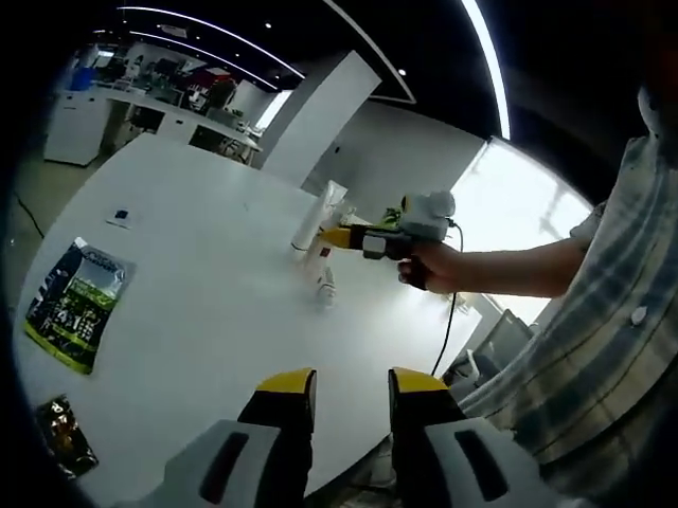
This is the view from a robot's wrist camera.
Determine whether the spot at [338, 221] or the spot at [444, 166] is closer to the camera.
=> the spot at [338, 221]
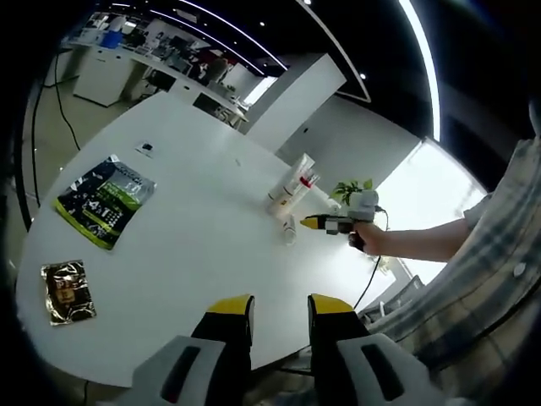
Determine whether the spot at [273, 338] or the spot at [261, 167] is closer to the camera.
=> the spot at [273, 338]
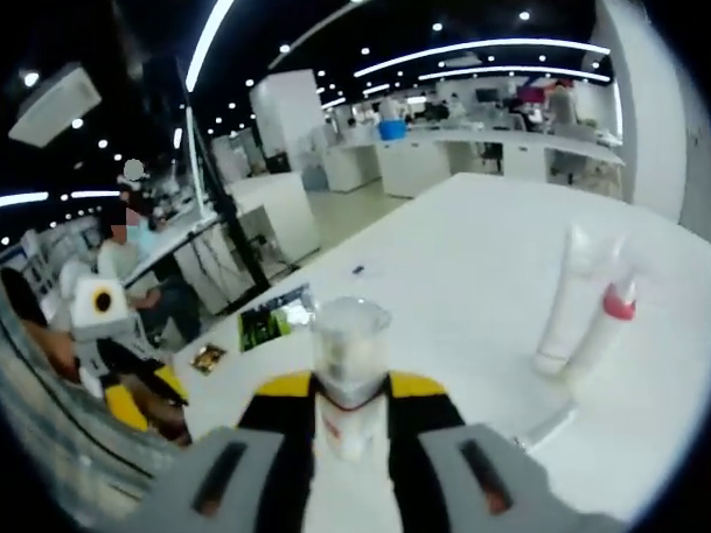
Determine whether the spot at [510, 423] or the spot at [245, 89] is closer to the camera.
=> the spot at [510, 423]
